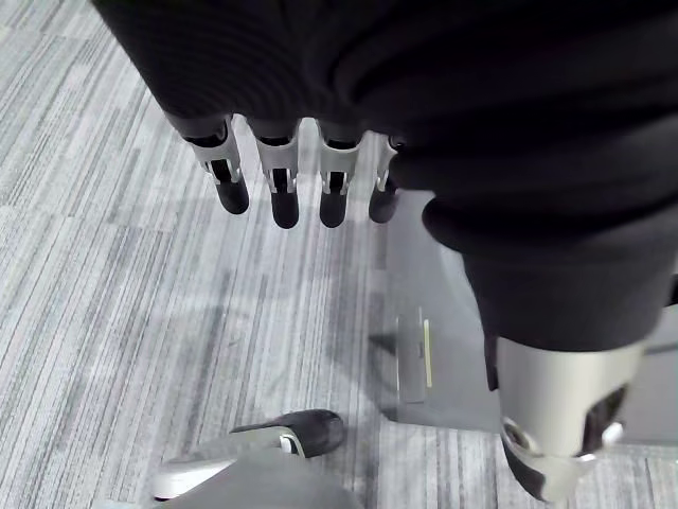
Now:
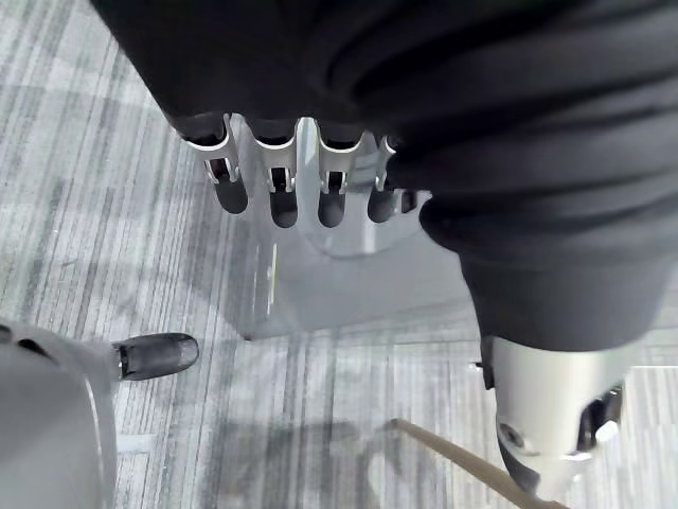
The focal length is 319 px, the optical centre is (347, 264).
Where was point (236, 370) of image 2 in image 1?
[382, 455]
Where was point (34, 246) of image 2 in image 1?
[208, 329]
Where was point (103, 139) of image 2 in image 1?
[258, 233]
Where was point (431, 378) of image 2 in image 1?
[617, 474]
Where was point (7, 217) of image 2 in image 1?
[190, 306]
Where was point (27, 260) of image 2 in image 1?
[202, 342]
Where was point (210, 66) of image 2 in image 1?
on the gripper
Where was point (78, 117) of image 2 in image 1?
[240, 217]
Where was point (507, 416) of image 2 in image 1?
on the gripper
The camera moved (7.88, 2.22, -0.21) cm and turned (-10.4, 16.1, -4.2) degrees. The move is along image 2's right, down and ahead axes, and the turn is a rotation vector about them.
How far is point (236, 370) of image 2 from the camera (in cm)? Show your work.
In image 1: (382, 455)
Lens distortion: small
Corrected for the turn = (382, 455) rotated by (10.4, -16.1, 4.2) degrees = (281, 384)
Disparity in x = 281 - 236 = 45 px
Pixels from centre = 281 - 347 = -66 px
Depth = (focal length * move right - pixels from centre * move ahead) / disparity = (319 * 7.88 - (-66) * (-0.21)) / 45 = (2513.72 - 13.86) / 45 = 2499.86 / 45 = 55.6 cm
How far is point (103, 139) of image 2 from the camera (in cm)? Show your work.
In image 1: (258, 233)
Lens distortion: small
Corrected for the turn = (258, 233) rotated by (10.4, -16.1, 4.2) degrees = (149, 153)
Disparity in x = 149 - 103 = 46 px
Pixels from centre = 149 - 347 = -198 px
Depth = (focal length * move right - pixels from centre * move ahead) / disparity = (319 * 7.88 - (-198) * (-0.21)) / 46 = (2513.72 - 41.58) / 46 = 2472.14 / 46 = 53.7 cm
